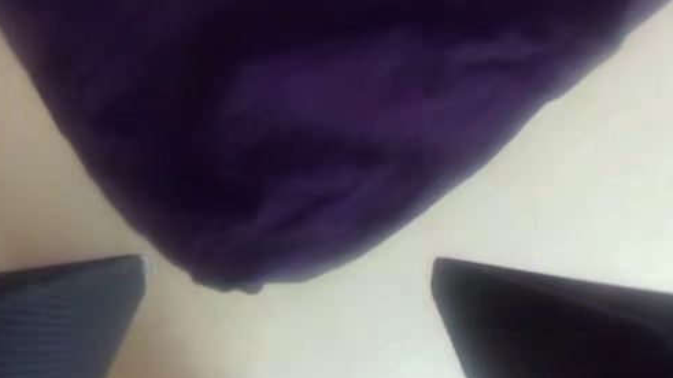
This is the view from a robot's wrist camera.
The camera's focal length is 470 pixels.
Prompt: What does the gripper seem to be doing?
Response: Handling a piece of fabric

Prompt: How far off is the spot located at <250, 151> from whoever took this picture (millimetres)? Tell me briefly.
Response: The camera is 161 mm from the spot located at <250, 151>.

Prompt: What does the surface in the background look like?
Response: A plain, pale cream surface

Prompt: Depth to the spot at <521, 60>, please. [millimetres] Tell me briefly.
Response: About 159 mm from the camera.

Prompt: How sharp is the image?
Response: Soft and somewhat blurry

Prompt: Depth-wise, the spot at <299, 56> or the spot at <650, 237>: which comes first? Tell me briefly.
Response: That would be the spot at <299, 56>.

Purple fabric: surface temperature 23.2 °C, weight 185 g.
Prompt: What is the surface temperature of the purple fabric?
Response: 23.2 °C

